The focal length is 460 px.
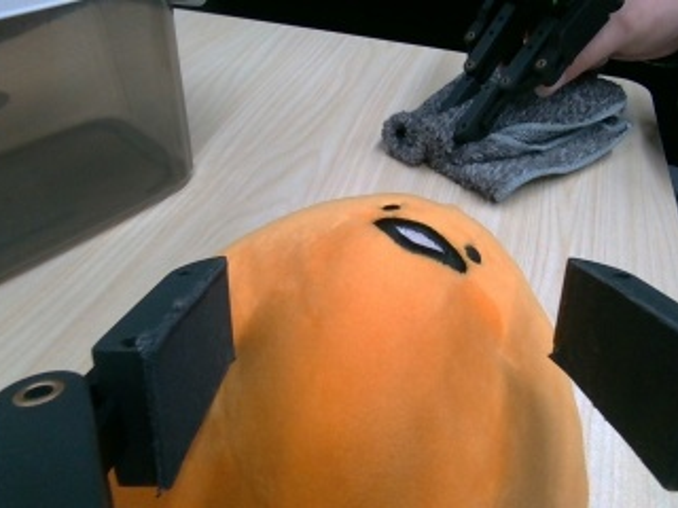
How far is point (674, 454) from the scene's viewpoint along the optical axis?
63 millimetres

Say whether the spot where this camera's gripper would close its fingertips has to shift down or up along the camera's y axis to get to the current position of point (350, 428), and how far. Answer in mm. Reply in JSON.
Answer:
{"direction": "down", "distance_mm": 22}

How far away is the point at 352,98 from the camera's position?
37.8 centimetres

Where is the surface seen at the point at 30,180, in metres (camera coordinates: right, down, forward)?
(-0.146, -0.035, 0.221)

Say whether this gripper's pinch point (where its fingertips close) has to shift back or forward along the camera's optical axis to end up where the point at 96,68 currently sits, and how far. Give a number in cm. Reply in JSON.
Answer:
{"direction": "forward", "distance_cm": 10.1}

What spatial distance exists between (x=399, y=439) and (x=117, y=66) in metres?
0.22

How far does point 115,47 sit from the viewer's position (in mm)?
215

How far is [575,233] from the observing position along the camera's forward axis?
0.874 ft

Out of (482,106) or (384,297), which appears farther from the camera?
(482,106)

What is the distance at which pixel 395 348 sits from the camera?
3.16 inches

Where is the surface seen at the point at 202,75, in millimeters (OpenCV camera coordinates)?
(-119, -156, 405)

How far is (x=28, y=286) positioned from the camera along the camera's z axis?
23.8 cm

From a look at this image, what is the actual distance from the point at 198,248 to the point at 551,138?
239 mm

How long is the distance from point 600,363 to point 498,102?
239 millimetres

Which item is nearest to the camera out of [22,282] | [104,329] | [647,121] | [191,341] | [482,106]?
[191,341]

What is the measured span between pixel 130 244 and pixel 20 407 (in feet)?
0.72

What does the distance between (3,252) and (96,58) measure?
10.7cm

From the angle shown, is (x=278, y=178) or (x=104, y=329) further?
(x=278, y=178)

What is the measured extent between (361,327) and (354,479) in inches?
1.01

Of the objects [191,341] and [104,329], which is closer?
[191,341]

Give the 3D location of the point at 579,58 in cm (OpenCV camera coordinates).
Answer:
(15.8, -12.9, 29.6)

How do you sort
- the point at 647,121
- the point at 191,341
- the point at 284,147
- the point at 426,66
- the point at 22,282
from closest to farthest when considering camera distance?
the point at 191,341
the point at 22,282
the point at 284,147
the point at 647,121
the point at 426,66

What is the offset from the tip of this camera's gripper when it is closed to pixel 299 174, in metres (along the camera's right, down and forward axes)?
(-0.039, -0.060, 0.192)

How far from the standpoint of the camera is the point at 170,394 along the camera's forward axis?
6.8 centimetres

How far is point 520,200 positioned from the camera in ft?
0.94

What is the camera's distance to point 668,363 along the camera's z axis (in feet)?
0.22

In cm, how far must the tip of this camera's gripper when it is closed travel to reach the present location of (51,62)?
18.2
